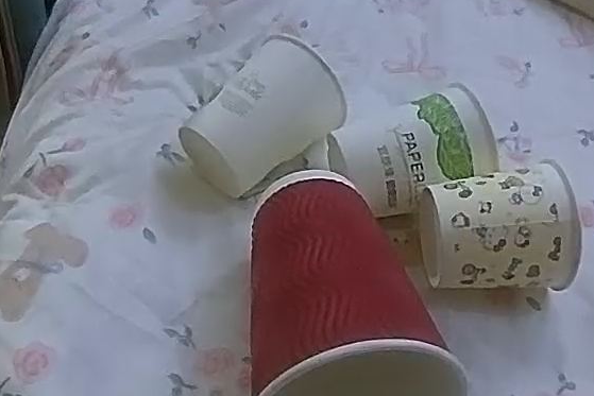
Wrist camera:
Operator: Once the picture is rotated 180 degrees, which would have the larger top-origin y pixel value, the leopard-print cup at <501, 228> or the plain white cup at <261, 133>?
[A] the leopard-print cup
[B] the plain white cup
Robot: B
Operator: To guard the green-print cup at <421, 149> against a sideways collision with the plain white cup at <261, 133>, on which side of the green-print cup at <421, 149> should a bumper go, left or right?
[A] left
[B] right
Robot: A
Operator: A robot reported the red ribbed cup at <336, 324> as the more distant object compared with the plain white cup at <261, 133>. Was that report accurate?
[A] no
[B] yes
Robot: A
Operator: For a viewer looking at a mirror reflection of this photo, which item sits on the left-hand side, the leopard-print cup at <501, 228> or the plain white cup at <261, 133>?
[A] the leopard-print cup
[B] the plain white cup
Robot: A
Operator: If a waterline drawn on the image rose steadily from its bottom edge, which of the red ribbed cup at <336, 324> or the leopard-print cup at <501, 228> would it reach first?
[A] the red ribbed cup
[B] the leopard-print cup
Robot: A
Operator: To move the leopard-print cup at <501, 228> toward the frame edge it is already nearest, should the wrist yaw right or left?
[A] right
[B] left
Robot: B
